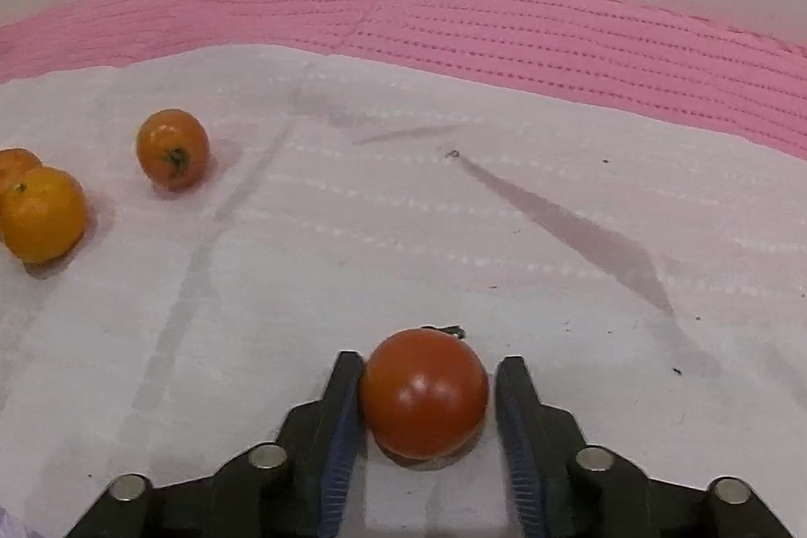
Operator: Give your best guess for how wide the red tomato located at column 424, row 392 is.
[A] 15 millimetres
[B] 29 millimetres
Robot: B
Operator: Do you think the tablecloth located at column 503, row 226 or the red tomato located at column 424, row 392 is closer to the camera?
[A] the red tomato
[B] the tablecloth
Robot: A
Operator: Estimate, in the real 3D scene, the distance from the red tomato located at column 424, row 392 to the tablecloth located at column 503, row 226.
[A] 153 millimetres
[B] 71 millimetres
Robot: B
